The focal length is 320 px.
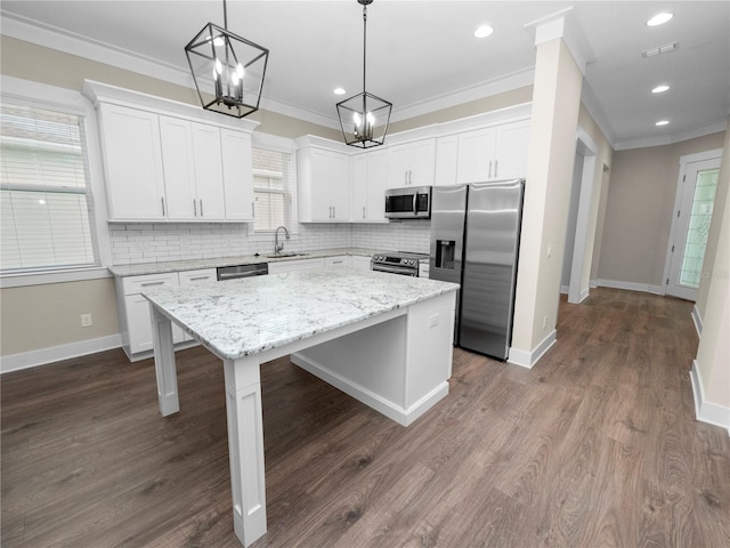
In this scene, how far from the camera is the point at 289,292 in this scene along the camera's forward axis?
2090 millimetres

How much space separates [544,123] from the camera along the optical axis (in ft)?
8.86

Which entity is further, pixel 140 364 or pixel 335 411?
pixel 140 364

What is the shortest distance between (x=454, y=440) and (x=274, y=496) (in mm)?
1112

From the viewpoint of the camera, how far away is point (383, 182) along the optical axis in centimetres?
464

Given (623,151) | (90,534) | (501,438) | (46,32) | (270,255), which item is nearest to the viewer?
(90,534)

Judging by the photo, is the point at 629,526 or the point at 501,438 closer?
the point at 629,526

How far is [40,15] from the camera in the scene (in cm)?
261

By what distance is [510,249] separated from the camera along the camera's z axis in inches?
118

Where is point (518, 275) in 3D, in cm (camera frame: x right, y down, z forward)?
(145, 2, 303)

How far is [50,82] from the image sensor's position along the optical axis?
283 centimetres

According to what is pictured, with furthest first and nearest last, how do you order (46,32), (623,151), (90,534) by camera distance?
1. (623,151)
2. (46,32)
3. (90,534)

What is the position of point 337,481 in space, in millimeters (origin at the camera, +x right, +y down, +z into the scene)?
(-149, 1103, 1708)

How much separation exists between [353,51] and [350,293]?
2565mm

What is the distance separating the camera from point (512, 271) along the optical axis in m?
3.01

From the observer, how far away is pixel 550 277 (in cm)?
326

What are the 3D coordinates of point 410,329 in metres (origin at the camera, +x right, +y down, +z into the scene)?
(0.29, 0.35, 2.05)

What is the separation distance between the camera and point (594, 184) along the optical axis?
17.1ft

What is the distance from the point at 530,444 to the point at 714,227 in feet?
14.8

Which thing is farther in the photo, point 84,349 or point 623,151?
point 623,151

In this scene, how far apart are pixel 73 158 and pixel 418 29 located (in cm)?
339

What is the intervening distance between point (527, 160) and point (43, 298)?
4664 mm

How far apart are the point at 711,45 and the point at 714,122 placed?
3.30 m
